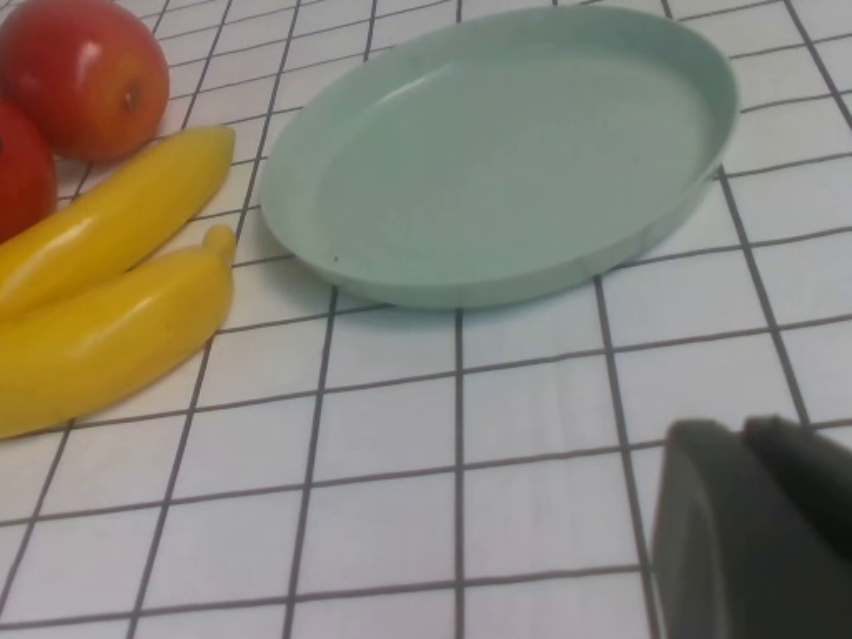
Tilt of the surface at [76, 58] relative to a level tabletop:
58 degrees
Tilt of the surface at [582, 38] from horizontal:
40 degrees
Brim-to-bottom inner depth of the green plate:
15 millimetres
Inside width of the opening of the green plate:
175 millimetres
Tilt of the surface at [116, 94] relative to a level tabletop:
90 degrees
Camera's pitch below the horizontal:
42 degrees
